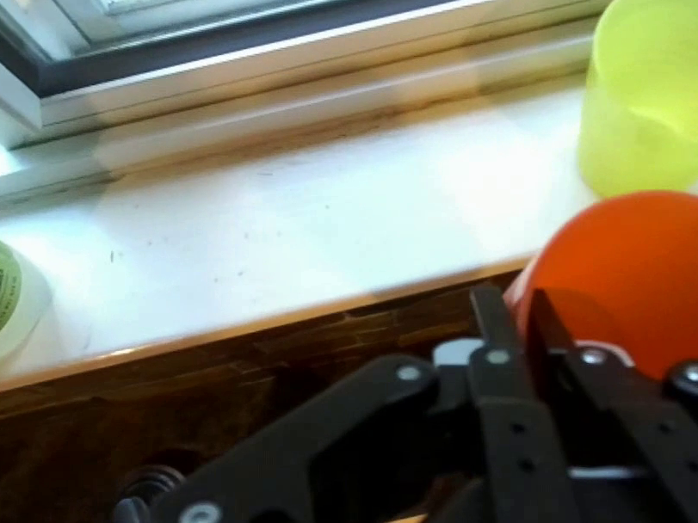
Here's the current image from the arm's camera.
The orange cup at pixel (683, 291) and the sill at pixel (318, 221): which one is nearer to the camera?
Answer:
The orange cup
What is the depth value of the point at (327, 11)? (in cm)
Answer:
31.5 cm
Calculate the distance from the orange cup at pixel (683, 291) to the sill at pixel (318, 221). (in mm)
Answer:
183 mm
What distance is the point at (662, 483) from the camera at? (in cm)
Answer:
8.3 cm
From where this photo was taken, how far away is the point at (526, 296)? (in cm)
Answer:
15.7 cm
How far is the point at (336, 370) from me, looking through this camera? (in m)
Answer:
0.591 m
